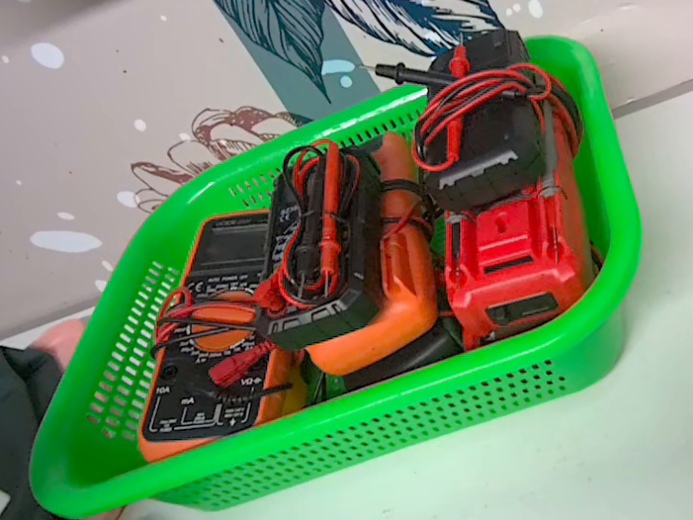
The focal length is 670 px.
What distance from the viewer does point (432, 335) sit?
414 millimetres

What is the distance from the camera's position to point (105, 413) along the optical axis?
489 mm

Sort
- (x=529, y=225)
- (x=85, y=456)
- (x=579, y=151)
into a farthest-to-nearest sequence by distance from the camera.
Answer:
(x=85, y=456) → (x=579, y=151) → (x=529, y=225)

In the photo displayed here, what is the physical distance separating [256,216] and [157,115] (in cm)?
22.0

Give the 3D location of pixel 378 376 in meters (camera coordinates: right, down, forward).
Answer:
(0.023, 0.064, 0.420)

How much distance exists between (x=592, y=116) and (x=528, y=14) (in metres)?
0.199

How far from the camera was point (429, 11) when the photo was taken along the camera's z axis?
1.824ft

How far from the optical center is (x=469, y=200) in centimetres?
36.2

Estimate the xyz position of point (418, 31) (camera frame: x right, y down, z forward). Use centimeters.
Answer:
(6.3, -18.4, 57.0)

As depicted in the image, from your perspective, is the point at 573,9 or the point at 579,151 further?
the point at 573,9

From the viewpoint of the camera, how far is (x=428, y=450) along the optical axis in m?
0.424

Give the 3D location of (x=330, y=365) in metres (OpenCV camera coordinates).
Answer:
(-0.004, 0.056, 0.416)

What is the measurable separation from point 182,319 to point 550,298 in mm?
234

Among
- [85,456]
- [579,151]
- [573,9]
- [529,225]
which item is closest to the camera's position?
[529,225]

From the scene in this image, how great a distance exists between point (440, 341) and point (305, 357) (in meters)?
0.104

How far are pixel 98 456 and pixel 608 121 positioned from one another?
358mm

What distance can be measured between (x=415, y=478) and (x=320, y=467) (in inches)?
2.24

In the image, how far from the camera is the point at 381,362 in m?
0.420

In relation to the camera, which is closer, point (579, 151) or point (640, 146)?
point (579, 151)

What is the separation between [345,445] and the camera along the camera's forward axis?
405 millimetres

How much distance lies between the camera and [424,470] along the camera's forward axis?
0.416 metres

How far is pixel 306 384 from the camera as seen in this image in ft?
1.564
